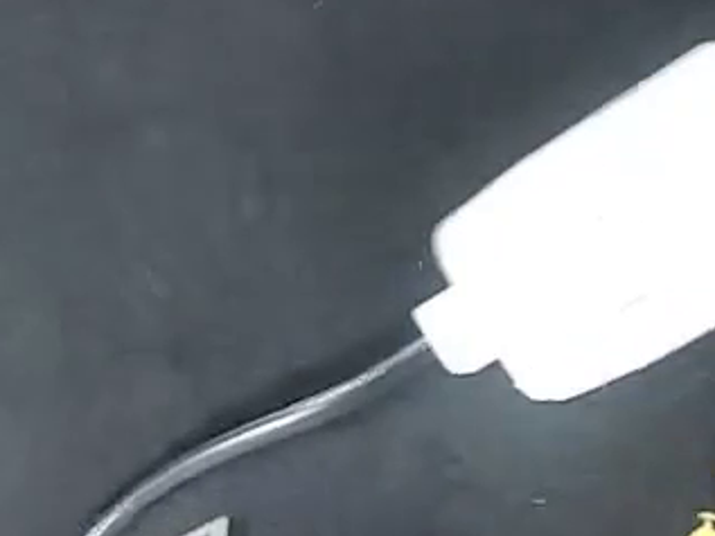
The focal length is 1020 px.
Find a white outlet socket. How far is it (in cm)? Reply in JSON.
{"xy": [639, 226], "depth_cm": 13.2}
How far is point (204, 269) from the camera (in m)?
0.157
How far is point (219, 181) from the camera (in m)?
0.152
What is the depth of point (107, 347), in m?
0.162
